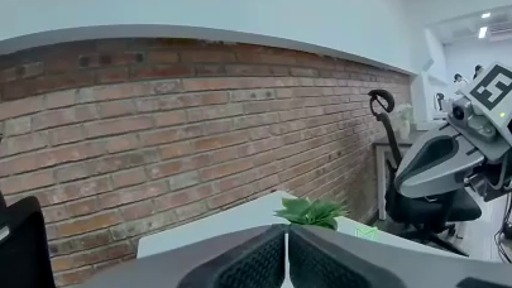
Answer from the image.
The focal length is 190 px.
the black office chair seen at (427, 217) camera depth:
90.9 centimetres
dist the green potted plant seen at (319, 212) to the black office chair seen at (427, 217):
99.3 centimetres
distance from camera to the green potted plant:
38.8 centimetres
